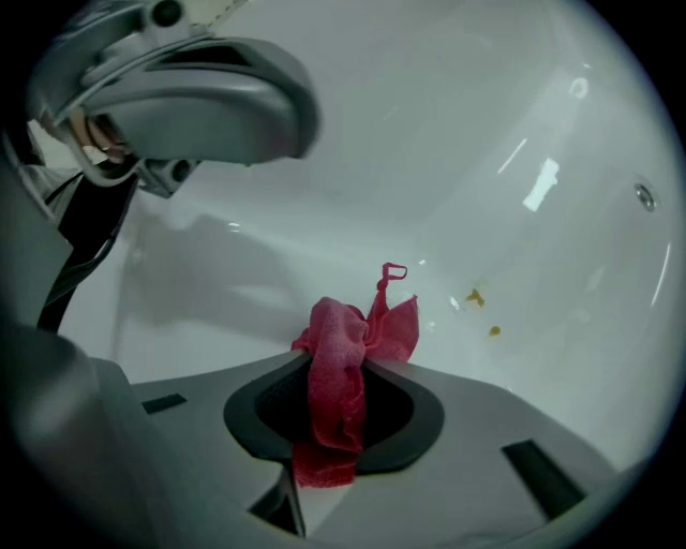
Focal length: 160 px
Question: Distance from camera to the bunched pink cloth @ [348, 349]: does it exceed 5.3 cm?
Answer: yes

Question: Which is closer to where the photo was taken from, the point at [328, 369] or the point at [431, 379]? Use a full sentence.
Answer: Comparing the point at [328, 369] with the point at [431, 379], the nearer to the camera is the point at [431, 379].

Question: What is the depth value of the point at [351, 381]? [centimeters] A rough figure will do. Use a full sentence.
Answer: In camera coordinates, the point at [351, 381] has a depth of 9 cm.

